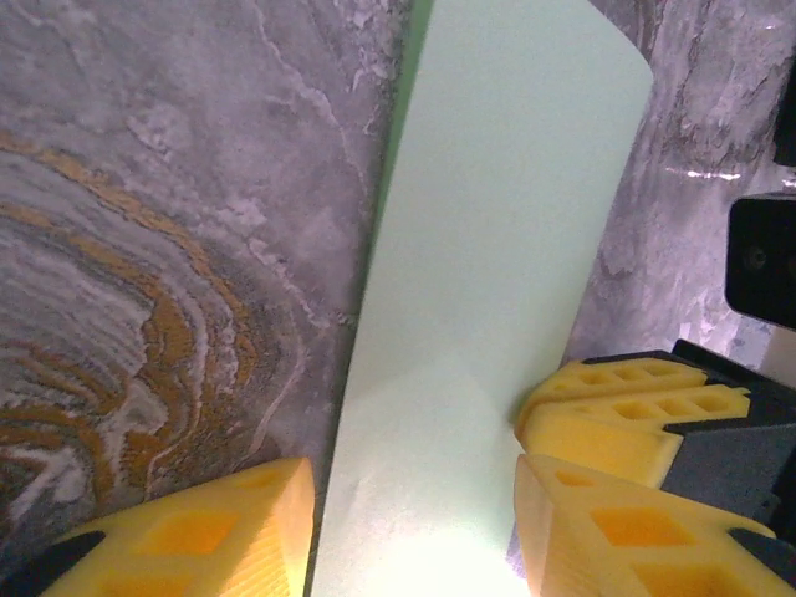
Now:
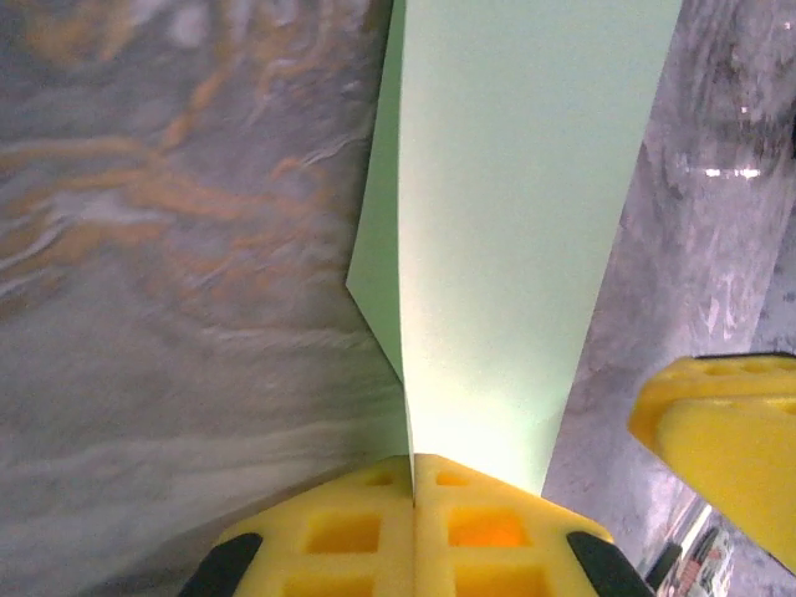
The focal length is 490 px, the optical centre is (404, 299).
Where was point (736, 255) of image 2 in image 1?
[709, 274]
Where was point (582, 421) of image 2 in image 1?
hidden
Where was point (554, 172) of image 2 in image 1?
[466, 353]
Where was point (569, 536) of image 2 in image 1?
on the gripper
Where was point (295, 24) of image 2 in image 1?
[169, 422]
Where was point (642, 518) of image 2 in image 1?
hidden
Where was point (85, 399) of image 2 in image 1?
out of view
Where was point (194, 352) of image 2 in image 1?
out of view
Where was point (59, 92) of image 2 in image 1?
out of view
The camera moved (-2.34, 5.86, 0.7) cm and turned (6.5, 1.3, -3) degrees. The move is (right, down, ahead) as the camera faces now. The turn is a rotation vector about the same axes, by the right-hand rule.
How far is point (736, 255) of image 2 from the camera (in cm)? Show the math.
In image 1: (709, 274)
Lens distortion: small
With the camera's turn undone = (709, 274) rotated by (-6.5, -1.3, 3) degrees = (694, 345)
Parallax in y = 345 - 255 = 90 px
Pixels from centre = 345 - 299 = 46 px
Depth = (focal length * move down - pixels from centre * move ahead) / parallax = (490 * 5.86 - 46 * 0.7) / 90 = (2871.4 - 32.2) / 90 = 2839.2 / 90 = 31.5 cm
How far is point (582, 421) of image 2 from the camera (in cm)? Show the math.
In image 1: hidden, so can't triangulate
Depth by eye ~ 17.6 cm
